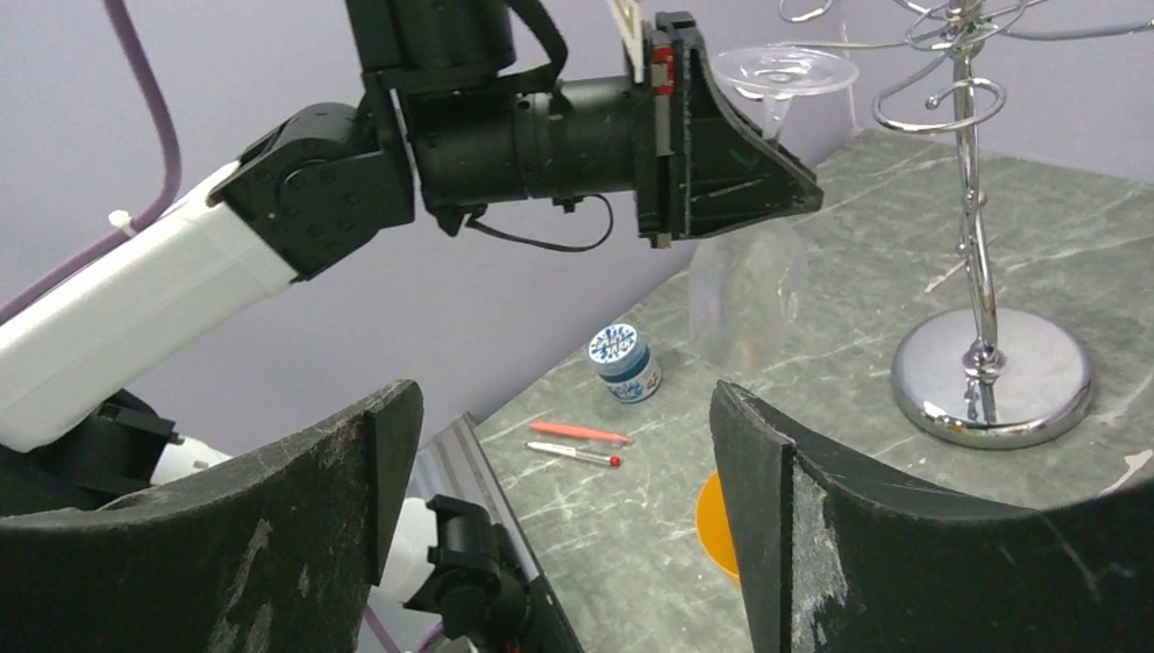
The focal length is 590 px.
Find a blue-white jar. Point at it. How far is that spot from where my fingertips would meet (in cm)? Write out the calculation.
Where the fingertips would meet: at (564, 398), depth: about 14.9 cm
Blue-white jar: at (626, 366), depth: about 64.3 cm
Ahead = object depth - fingertip depth = 64.3 - 14.9 = 49.4 cm
Right of the fingertips: about 4.8 cm
Down from the fingertips: about 2.8 cm
Straight-line distance = sqrt(ahead^2 + right^2 + down^2) = sqrt(49.4^2 + 4.8^2 + 2.8^2) = 49.7 cm
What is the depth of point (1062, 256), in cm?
56.4
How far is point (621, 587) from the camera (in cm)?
53.0
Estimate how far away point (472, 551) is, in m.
0.464
